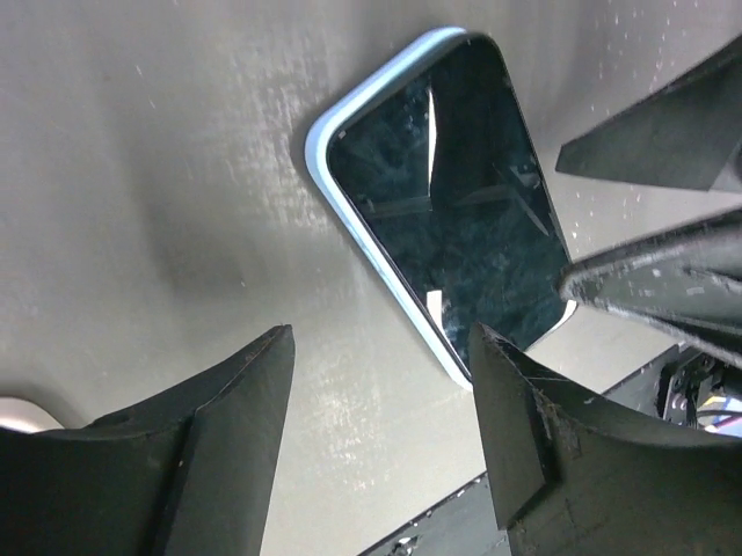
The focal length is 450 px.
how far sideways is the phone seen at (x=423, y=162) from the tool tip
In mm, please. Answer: Estimate: 15 millimetres to the right.
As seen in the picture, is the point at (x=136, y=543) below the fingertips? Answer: Yes.
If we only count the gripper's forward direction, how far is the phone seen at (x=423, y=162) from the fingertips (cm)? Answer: Something like 5.1 centimetres.
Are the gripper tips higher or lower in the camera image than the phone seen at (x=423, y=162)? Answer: The gripper tips are lower in the camera image.
